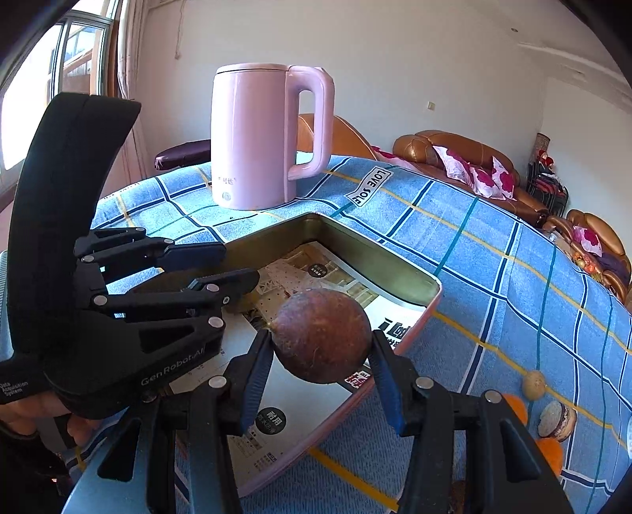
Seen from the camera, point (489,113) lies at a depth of 201 cm.
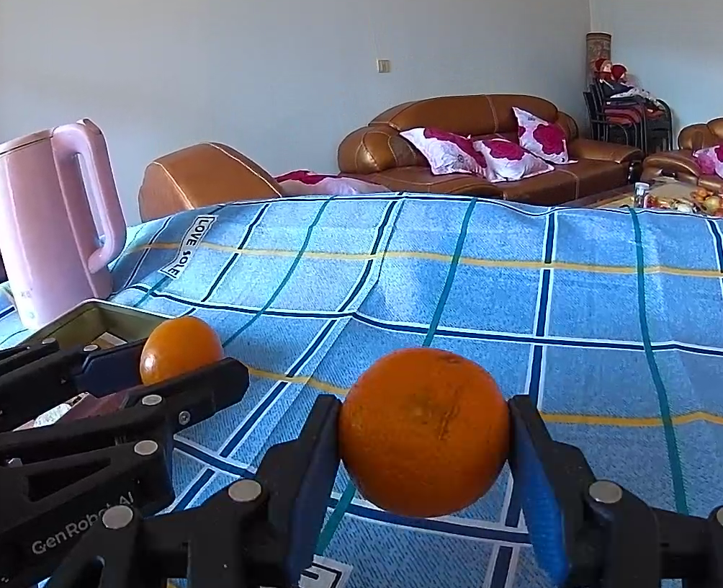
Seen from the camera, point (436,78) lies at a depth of 279 cm.
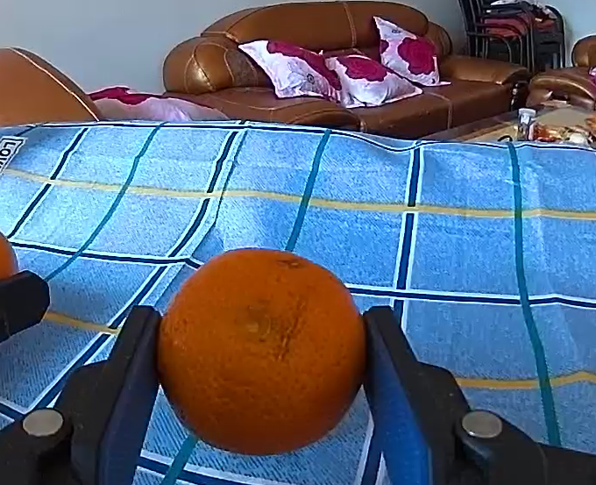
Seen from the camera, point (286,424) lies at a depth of 10 cm.
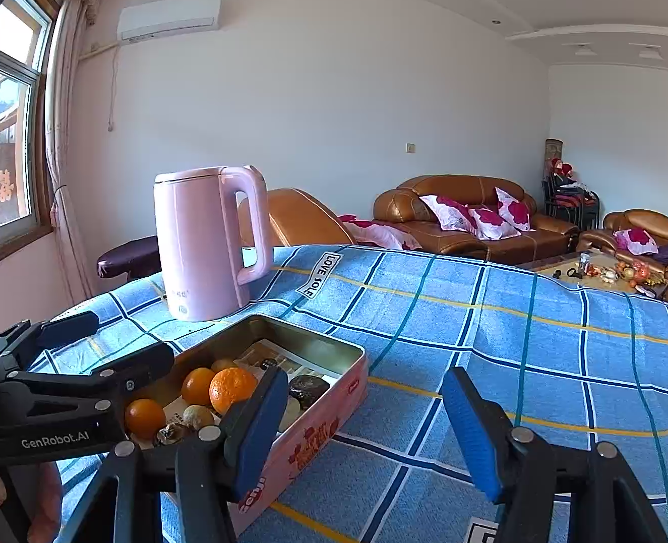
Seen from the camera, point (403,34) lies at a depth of 224 cm.
